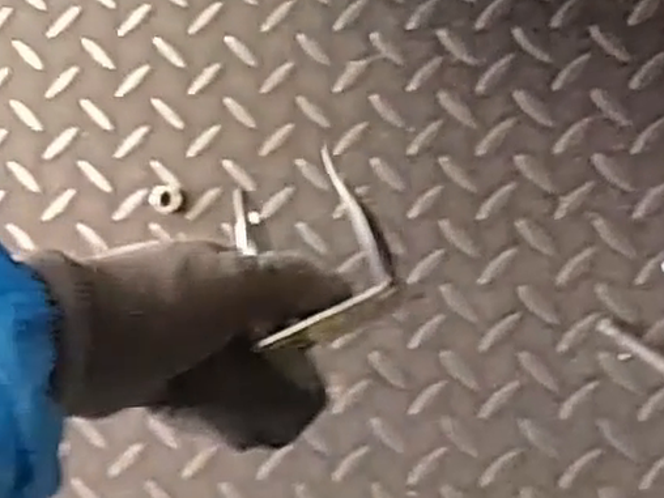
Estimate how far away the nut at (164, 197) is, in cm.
57.0
